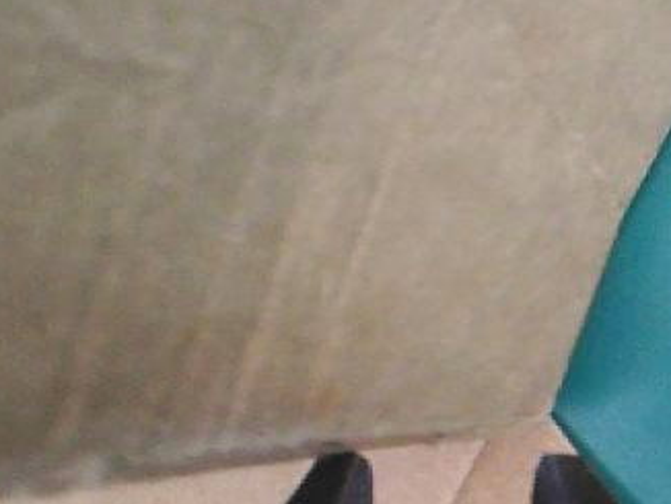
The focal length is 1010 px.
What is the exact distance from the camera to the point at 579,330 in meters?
0.18

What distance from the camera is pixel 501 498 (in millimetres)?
198

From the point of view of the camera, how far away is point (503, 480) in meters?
0.20

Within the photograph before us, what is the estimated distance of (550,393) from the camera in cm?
18.9

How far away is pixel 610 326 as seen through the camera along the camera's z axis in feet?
0.61

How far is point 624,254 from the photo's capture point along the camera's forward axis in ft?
0.61
